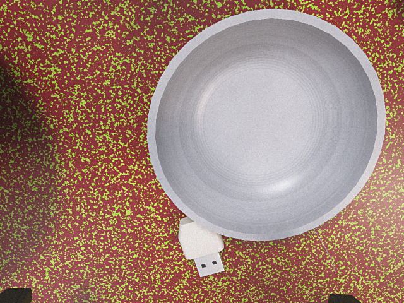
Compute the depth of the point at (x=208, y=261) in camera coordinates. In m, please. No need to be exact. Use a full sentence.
The distance from the camera to the point at (x=208, y=261) is 0.17 metres.
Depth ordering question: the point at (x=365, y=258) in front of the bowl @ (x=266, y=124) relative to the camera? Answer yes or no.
No.
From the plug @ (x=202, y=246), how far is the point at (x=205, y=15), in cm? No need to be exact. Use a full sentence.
The distance of the plug @ (x=202, y=246) from the point at (x=205, y=15) is about 10 centimetres.
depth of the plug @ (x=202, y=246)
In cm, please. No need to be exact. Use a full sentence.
The camera sees the plug @ (x=202, y=246) at a depth of 17 centimetres.
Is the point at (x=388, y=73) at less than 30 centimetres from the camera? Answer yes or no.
Yes.
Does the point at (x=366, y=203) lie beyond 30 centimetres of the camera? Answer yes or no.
No.
